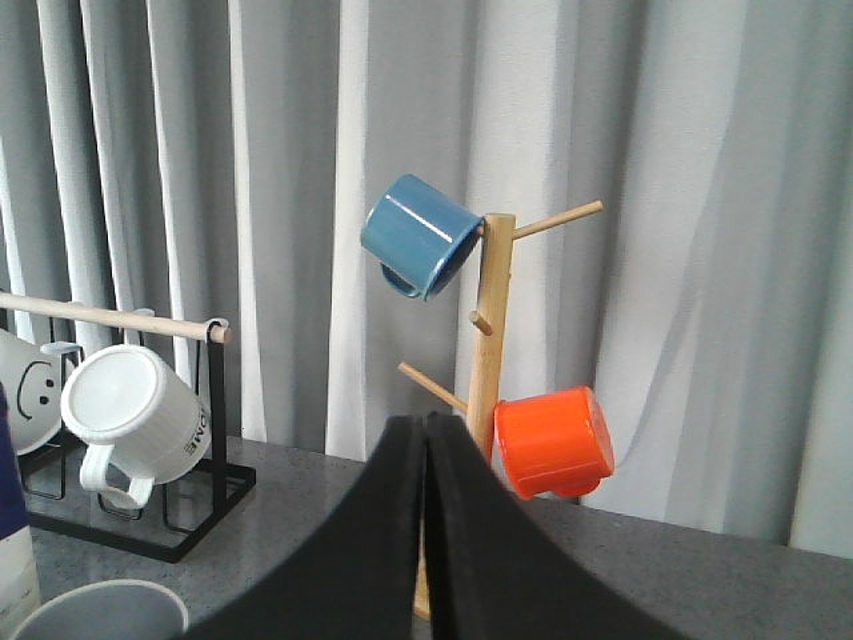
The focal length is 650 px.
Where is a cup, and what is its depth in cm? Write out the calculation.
Position in the image: (421, 236)
Endpoints: (370, 211), (459, 266)
Apparent span = √((459 - 370)² + (266 - 211)²) = 105 px
Physical span ≈ 7.5 cm
Distance from the camera = focal length · physical span / apparent span = 650 · 7.5 / 105 = 46.4 cm
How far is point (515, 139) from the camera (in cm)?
58.4
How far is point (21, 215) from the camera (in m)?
0.741
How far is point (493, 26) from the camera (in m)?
0.574
